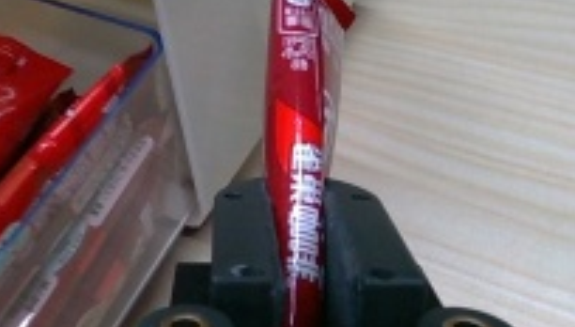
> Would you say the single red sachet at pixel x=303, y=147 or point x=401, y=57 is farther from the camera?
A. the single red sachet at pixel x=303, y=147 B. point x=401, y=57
B
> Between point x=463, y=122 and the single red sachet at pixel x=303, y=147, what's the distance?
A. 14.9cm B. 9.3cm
A
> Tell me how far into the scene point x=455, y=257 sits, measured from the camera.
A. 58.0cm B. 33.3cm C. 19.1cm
C
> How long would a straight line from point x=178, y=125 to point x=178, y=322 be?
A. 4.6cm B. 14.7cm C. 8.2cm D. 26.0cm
C
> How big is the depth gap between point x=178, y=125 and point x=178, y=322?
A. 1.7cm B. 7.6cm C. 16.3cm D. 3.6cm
B
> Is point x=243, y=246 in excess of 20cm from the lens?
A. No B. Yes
A
